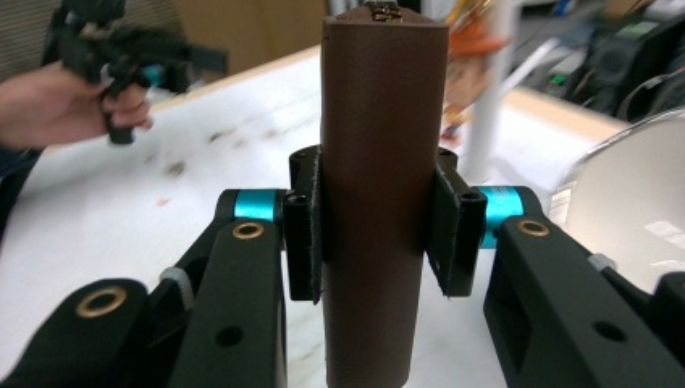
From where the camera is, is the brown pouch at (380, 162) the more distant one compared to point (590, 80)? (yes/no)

No.

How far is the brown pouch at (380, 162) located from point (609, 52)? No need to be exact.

1.55 metres.

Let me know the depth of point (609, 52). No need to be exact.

1.23 metres.

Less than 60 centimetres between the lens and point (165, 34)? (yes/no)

Yes.

